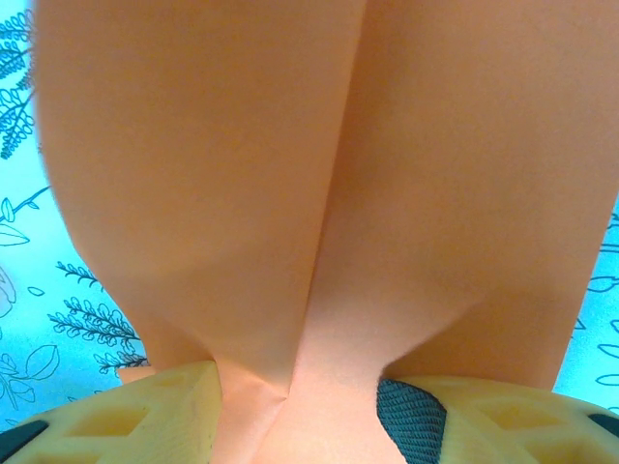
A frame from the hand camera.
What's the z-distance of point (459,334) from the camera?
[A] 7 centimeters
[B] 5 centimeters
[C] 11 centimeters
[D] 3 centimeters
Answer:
[A] 7 centimeters
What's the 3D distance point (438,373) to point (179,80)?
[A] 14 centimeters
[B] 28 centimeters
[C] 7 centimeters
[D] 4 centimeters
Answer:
[C] 7 centimeters
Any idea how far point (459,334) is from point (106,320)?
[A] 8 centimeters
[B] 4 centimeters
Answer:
[A] 8 centimeters
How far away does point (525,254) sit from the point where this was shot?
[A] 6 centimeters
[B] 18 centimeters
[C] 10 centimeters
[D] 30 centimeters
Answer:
[A] 6 centimeters
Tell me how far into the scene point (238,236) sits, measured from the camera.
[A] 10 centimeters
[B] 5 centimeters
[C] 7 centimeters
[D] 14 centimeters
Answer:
[C] 7 centimeters
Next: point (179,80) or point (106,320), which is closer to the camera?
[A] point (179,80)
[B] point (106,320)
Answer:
[A] point (179,80)
